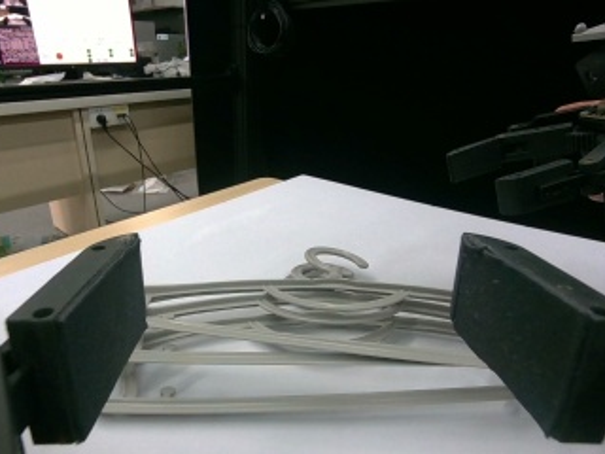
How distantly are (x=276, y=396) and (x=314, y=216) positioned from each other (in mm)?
337

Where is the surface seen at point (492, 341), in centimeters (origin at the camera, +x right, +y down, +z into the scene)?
(4.2, 2.5, 9.4)

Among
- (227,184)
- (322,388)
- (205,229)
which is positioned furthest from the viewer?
(227,184)

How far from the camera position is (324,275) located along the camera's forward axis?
15.62 inches

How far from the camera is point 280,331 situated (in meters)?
0.343

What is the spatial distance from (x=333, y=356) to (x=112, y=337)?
0.266 meters

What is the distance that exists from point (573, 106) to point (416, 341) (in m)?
0.216

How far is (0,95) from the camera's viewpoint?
1232 millimetres

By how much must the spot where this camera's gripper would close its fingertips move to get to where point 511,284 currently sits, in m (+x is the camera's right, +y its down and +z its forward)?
(0.043, 0.004, -0.026)

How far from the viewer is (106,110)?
1.590m

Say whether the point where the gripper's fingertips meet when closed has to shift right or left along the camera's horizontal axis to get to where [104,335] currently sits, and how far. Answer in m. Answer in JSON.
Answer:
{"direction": "left", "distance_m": 0.036}

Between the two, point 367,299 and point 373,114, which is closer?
point 367,299

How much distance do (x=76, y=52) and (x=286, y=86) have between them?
1102 millimetres

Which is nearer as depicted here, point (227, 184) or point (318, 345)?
point (318, 345)

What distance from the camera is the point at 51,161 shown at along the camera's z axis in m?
1.509

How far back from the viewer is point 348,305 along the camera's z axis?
32.8cm

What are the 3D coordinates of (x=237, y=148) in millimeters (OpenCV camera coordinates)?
(-263, -313, 1623)

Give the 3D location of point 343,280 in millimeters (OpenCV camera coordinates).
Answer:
(33, 45, 350)

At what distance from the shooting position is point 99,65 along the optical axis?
1884 millimetres

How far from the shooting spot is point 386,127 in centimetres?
125.7

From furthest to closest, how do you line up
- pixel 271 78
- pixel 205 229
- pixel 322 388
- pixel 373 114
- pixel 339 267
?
pixel 271 78
pixel 373 114
pixel 205 229
pixel 339 267
pixel 322 388

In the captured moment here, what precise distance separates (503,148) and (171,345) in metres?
0.299

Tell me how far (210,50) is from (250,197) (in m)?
1.083

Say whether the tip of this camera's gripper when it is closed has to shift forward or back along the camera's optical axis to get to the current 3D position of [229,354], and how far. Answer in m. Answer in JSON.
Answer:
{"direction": "forward", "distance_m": 0.181}

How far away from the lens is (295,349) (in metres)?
0.326

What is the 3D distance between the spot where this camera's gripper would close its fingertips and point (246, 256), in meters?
0.365

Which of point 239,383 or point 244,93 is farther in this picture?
point 244,93
